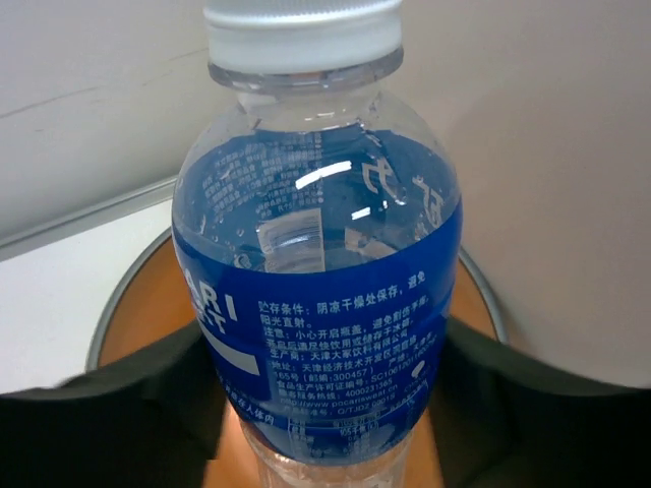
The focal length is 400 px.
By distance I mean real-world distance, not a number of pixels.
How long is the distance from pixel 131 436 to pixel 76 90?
0.54 m

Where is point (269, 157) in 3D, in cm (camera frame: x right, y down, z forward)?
(-1.4, -2.0, 8.7)

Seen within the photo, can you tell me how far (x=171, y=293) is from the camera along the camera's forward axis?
0.28 metres

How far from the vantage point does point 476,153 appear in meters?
0.23

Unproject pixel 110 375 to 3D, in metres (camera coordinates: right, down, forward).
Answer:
(-0.044, 0.025, 0.079)

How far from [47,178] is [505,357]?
24.86 inches

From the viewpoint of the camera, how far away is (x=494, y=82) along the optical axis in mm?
200

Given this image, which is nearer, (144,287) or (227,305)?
(227,305)

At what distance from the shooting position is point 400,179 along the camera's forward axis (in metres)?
0.09

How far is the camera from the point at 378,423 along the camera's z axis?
10.2 centimetres

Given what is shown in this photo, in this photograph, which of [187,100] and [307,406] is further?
[187,100]

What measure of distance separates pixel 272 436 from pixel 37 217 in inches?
24.84

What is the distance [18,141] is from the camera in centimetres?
48.6

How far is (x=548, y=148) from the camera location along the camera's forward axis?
0.613 ft

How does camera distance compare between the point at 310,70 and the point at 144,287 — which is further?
the point at 144,287

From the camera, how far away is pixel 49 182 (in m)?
0.54

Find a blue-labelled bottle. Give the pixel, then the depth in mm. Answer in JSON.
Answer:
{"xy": [316, 273], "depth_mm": 77}

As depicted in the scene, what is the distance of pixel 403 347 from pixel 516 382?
2.6cm
